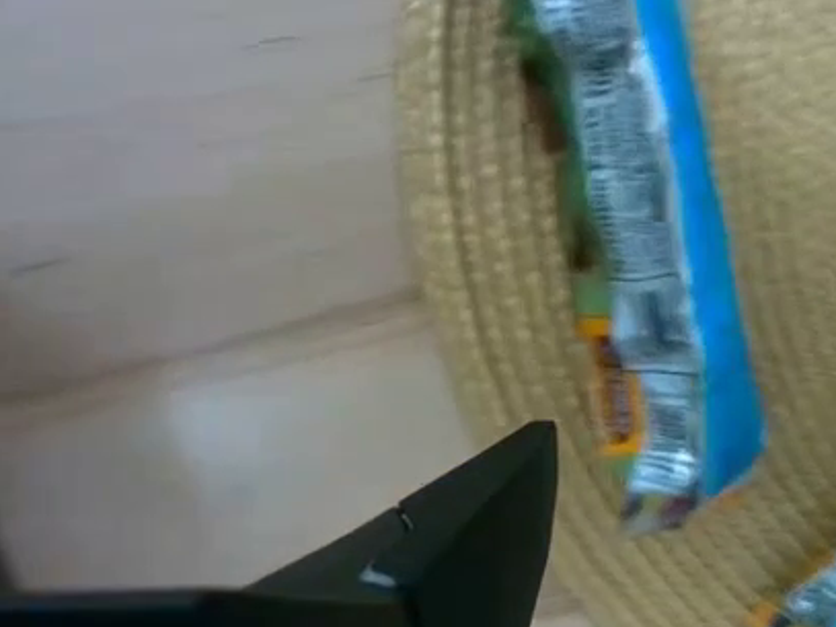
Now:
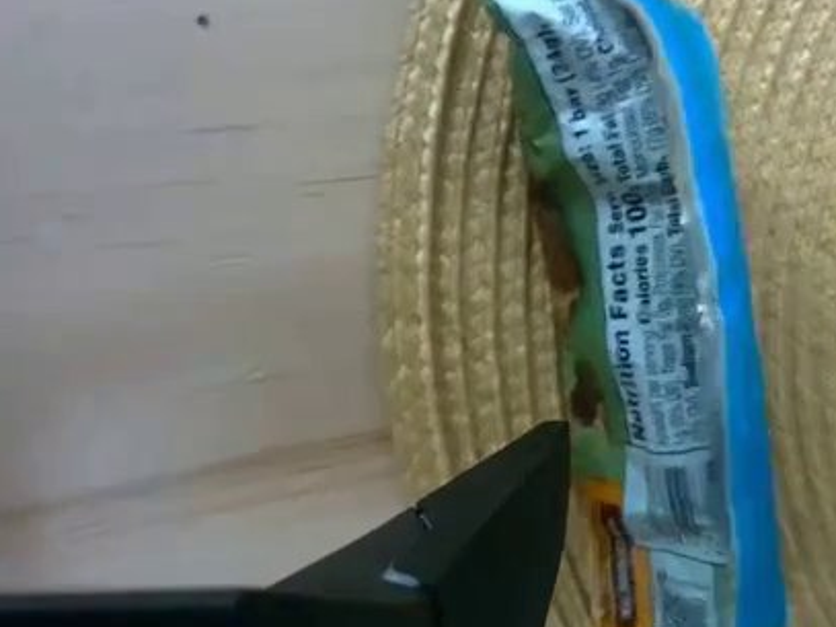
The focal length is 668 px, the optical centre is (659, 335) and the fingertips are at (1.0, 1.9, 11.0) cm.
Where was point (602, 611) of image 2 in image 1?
[604, 431]
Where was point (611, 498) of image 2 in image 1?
[603, 330]
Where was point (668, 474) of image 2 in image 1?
[644, 298]
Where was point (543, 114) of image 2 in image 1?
out of view
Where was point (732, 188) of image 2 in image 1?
[687, 63]
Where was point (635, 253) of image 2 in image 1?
[605, 112]
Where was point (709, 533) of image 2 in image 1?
[682, 348]
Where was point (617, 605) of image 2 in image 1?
[615, 425]
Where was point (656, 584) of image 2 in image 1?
[645, 402]
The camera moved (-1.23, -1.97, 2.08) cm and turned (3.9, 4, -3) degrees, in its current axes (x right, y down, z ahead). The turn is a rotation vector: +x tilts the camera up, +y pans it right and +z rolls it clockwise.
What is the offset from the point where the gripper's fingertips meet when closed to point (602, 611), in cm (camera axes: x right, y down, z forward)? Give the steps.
Same point in image 1: (604, 431)
Lens distortion: small
Corrected for the turn = (604, 431) rotated by (-3.9, -4, 3) degrees = (549, 475)
Parallax in y = 475 - 611 = -136 px
Pixels from centre = 475 - 335 = 140 px
Depth = (focal length × move down - pixels from centre × move ahead) / parallax = (668 × (-1.97) - 140 × 2.08) / (-136) = (-1315.96 - 291.2) / (-136) = -1607.16 / (-136) = 11.8 cm
Right of the camera = (x - centre x) × depth / focal length = (602 - 659) × 11.8 / 668 = -1.0 cm
Down from the camera = (y - centre y) × depth / focal length = (611 - 335) × 11.8 / 668 = 4.9 cm
Offset = (right, down, depth) - fingertips = (-1.0, 4.9, 11.8) - (1.0, 1.9, 11.0) = (-2.0, 3.0, 0.8) cm
Would the fingertips close on that exact spot? no
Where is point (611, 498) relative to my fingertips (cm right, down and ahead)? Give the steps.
Same point in image 1: (603, 330)
Lens distortion: small
Corrected for the turn = (603, 330) rotated by (-3.9, -4, 3) degrees = (555, 371)
Parallax in y = 371 - 498 = -127 px
Pixels from centre = 371 - 335 = 36 px
Depth = (focal length × move down - pixels from centre × move ahead) / parallax = (668 × (-1.97) - 36 × 2.08) / (-127) = (-1315.96 - 74.88) / (-127) = -1390.84 / (-127) = 11.0 cm
Right of the camera = (x - centre x) × depth / focal length = (611 - 659) × 11.0 / 668 = -0.8 cm
Down from the camera = (y - centre y) × depth / focal length = (498 - 335) × 11.0 / 668 = 2.7 cm
Offset = (right, down, depth) - fingertips = (-0.8, 2.7, 11.0) - (1.0, 1.9, 11.0) = (-1.8, 0.8, 0.0) cm
Would the fingertips close on that exact spot? yes
